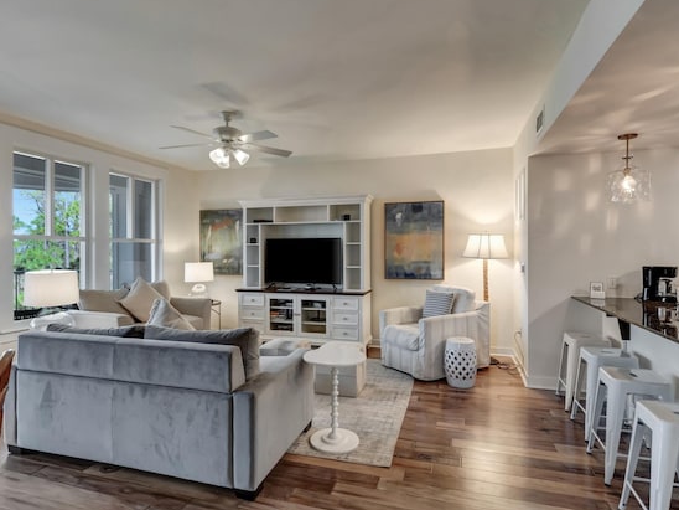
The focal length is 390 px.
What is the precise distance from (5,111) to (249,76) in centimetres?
253

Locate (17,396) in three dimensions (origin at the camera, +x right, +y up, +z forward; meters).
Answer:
(-2.01, -0.89, 2.40)

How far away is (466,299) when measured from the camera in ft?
14.2

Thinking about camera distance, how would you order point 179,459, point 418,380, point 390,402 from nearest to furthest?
1. point 179,459
2. point 390,402
3. point 418,380

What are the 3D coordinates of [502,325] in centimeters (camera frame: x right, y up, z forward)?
(204, -89, 485)

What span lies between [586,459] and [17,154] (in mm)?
5462

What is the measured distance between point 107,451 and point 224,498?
78 cm

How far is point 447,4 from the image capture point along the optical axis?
2.03 meters

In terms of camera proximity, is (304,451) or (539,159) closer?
(304,451)

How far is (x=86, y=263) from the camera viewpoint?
4470 mm

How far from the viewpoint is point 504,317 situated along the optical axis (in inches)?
190

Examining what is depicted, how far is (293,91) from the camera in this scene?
3.13 meters

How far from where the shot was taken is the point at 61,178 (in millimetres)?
4238

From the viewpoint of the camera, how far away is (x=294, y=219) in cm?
559

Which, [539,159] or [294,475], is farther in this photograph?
[539,159]

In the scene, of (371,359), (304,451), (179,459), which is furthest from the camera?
(371,359)

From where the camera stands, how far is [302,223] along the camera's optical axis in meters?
5.41

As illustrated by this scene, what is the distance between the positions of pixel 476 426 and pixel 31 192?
4705mm

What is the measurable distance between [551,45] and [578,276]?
206 cm

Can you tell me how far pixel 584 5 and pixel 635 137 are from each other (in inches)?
55.1

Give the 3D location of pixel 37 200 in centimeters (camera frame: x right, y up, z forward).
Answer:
(-313, 56, 399)

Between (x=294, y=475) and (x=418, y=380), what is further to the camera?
(x=418, y=380)

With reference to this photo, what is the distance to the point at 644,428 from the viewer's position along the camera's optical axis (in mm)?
2005
